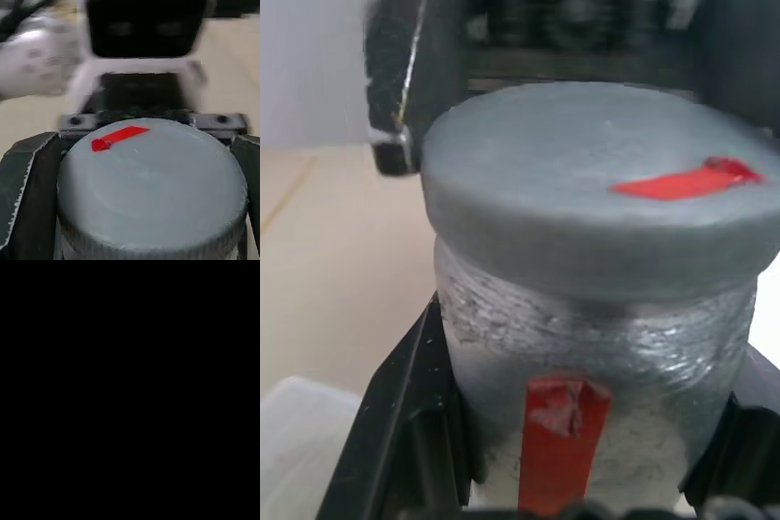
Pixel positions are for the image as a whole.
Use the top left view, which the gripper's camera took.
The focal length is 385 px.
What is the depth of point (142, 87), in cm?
15.6
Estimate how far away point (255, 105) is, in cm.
48.4
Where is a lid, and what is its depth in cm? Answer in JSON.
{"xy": [151, 199], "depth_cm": 8.5}
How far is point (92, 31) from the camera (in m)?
0.141
